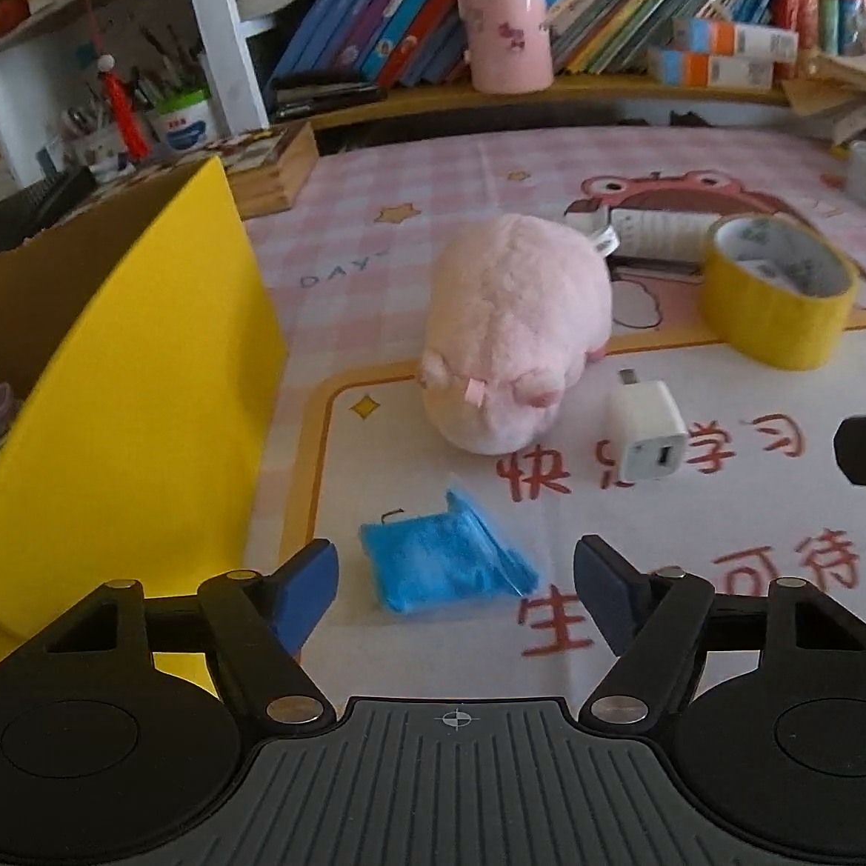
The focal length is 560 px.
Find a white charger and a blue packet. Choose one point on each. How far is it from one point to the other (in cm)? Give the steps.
White charger: at (647, 430), depth ~ 19.2 cm
Blue packet: at (447, 559), depth ~ 17.2 cm
Offset across the image ~ 8.2 cm
Depth offset = 19.2 - 17.2 = 2.0 cm
Straight-line distance = sqrt(offset across the image**2 + depth offset**2) = sqrt(8.2**2 + 2.0**2) = 8.4 cm
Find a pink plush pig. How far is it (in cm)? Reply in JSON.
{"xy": [517, 330], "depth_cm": 18.7}
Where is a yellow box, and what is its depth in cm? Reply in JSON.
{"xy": [110, 422], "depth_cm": 13.0}
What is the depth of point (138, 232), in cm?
22.6
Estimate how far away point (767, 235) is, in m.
0.271
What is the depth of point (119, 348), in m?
0.138
